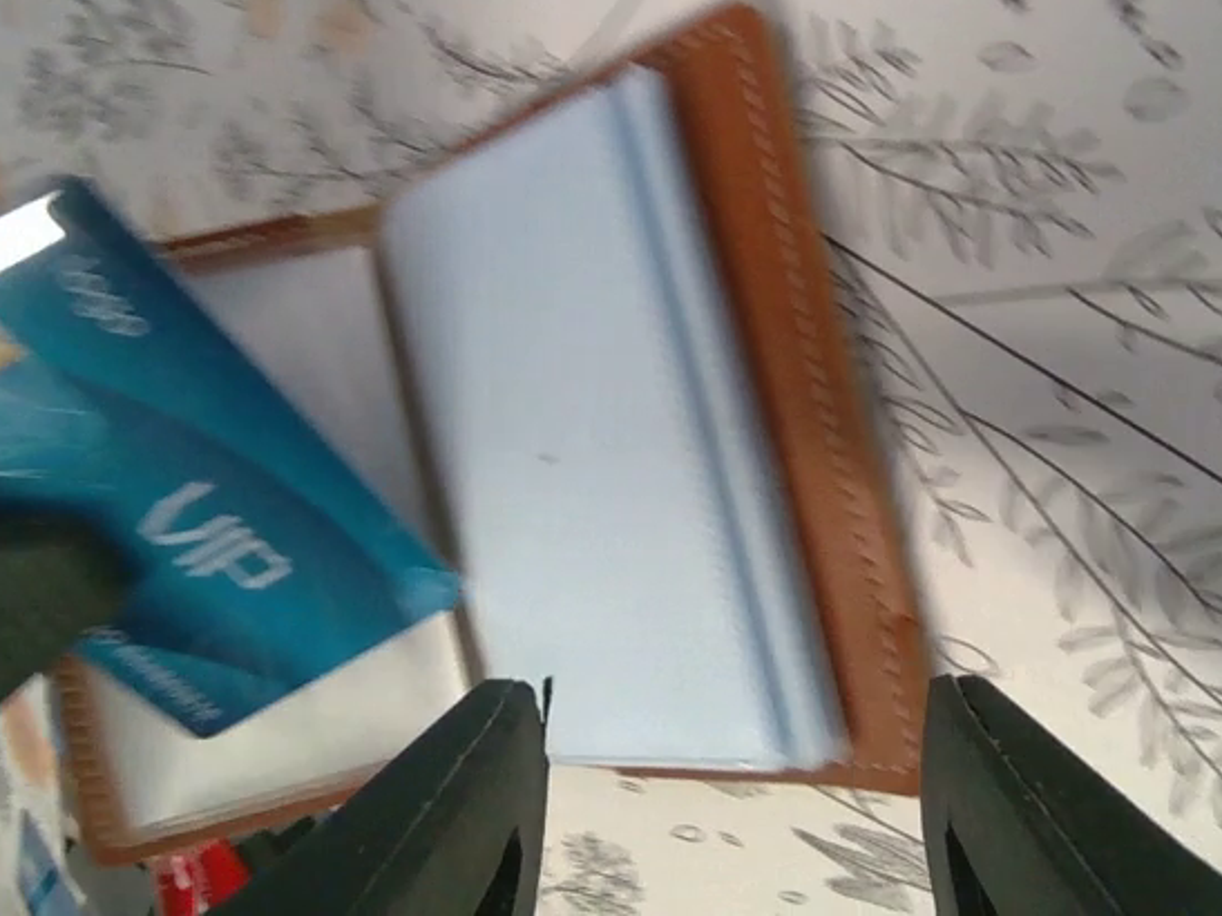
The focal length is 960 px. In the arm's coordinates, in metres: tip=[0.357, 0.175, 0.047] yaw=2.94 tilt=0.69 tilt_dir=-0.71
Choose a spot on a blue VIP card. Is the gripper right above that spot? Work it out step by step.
Blue VIP card: at (54, 389)
Going straight down, the gripper lands at: (907, 622)
Offset right in the picture ≈ -0.094 m
Offset up in the picture ≈ 0.031 m
Picture right, in the arm's axes = (cos(yaw), sin(yaw)) = (cos(2.94), sin(2.94)) = (-0.980, 0.200)
Picture up, in the arm's axes = (-sin(yaw), cos(yaw)) = (-0.200, -0.980)
Move = offset right × picture right + offset up × picture up = -0.094 × (-0.980, 0.200) + 0.031 × (-0.200, -0.980) = (0.086, -0.049) m
Goal = tip + move = (0.357, 0.175) + (0.086, -0.049) = (0.443, 0.126) m
Length of the move = √(0.086² + (-0.049)²) = 0.099 m
Lined up (within 0.02 m)? 0.099 ≥ 0.02, so no
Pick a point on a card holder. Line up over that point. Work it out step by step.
Card holder: at (718, 56)
Going straight down, the gripper lands at: (907, 622)
Offset right in the picture ≈ -0.026 m
Offset up in the picture ≈ 0.073 m
Picture right, in the arm's axes = (cos(yaw), sin(yaw)) = (cos(2.94), sin(2.94)) = (-0.980, 0.200)
Picture up, in the arm's axes = (-sin(yaw), cos(yaw)) = (-0.200, -0.980)
Move = offset right × picture right + offset up × picture up = -0.026 × (-0.980, 0.200) + 0.073 × (-0.200, -0.980) = (0.011, -0.077) m
Goal = tip + move = (0.357, 0.175) + (0.011, -0.077) = (0.368, 0.098) m
Length of the move = √(0.011² + (-0.077)²) = 0.078 m
Lined up to begin with (within 0.02 m)? 0.078 ≥ 0.02, so no
